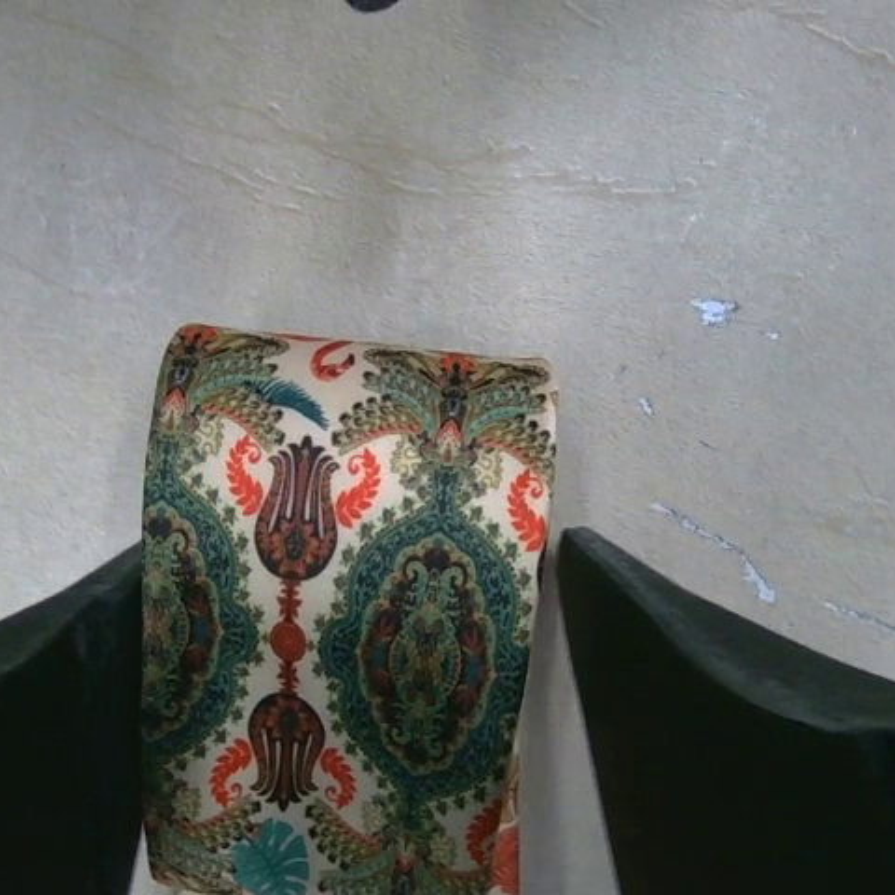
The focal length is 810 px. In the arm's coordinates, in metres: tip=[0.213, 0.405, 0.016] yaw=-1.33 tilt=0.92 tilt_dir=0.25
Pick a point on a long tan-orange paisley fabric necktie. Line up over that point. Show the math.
Long tan-orange paisley fabric necktie: pixel (351, 455)
Spot straight below the gripper: (371, 543)
Offset right in the picture: about -0.002 m
Offset up in the picture: about 0.015 m
Picture right, in the arm's axes = (cos(yaw), sin(yaw)) = (cos(-1.33), sin(-1.33)) = (0.238, -0.971)
Picture up, in the arm's axes = (-sin(yaw), cos(yaw)) = (0.971, 0.238)
Move = offset right * picture right + offset up * picture up = -0.002 * (0.238, -0.971) + 0.015 * (0.971, 0.238) = (0.014, 0.006) m
Goal = tip + move = (0.213, 0.405) + (0.014, 0.006) = (0.227, 0.411) m
Length of the move = sqrt(0.014^2 + 0.006^2) = 0.015 m
Lined up before the move (within 0.02 m)? 0.015 < 0.02, so yes
